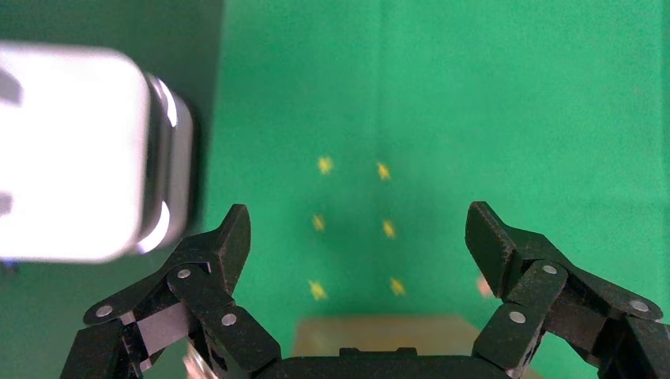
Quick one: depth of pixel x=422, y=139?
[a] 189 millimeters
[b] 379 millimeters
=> b
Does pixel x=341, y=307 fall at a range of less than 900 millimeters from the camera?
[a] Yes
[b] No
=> a
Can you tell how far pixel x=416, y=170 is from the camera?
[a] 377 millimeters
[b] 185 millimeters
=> a
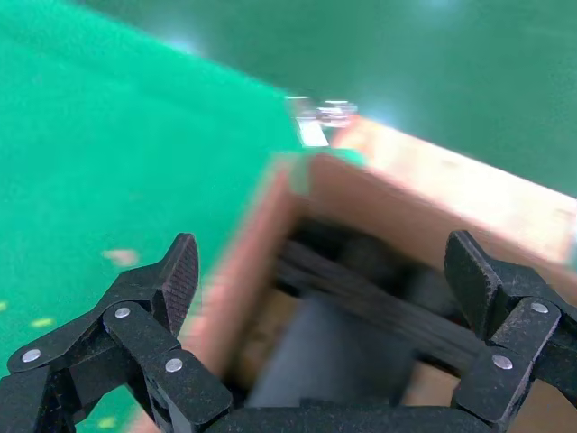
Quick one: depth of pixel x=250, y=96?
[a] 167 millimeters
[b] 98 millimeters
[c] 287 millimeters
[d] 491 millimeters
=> d
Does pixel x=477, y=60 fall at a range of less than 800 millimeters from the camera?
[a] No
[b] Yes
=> b
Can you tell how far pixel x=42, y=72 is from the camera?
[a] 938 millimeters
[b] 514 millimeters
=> b
